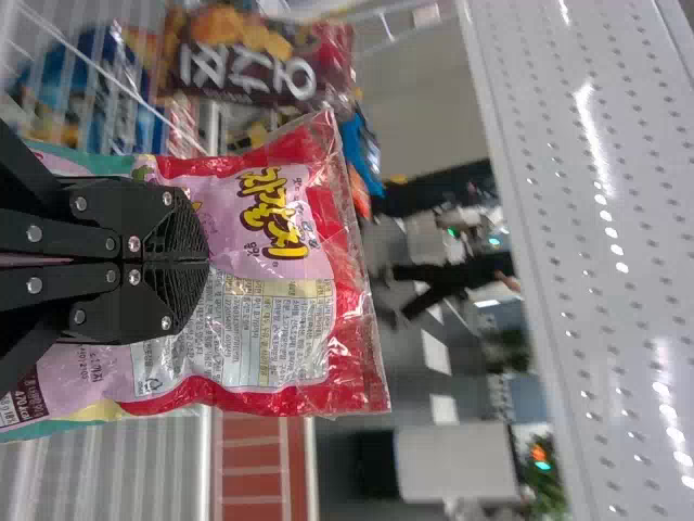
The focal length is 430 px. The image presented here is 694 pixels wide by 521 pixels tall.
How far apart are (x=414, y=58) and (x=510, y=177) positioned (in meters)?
1.628

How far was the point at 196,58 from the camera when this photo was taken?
48.2 cm

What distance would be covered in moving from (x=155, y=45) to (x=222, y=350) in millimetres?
485

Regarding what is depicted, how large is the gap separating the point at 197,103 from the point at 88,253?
517 millimetres

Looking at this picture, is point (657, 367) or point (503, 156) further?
point (503, 156)

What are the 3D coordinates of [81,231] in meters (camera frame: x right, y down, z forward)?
(-0.071, -0.007, 0.111)

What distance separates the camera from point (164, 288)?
5.81 inches

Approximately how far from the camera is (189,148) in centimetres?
54.7

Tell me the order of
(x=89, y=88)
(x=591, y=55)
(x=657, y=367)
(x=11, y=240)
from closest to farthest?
(x=11, y=240), (x=657, y=367), (x=591, y=55), (x=89, y=88)

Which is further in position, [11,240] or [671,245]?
[671,245]

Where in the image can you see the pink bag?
(283,217)

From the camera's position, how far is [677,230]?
1.120 ft

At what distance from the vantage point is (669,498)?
297 millimetres

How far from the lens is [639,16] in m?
0.404

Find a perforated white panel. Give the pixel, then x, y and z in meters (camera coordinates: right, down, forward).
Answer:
(607, 217), at (0.220, -0.035, 0.364)

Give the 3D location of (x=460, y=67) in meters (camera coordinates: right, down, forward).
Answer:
(0.472, -0.830, 1.853)

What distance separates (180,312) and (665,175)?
39.4 centimetres

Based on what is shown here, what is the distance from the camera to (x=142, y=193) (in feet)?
0.438

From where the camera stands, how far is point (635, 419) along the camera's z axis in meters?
0.316
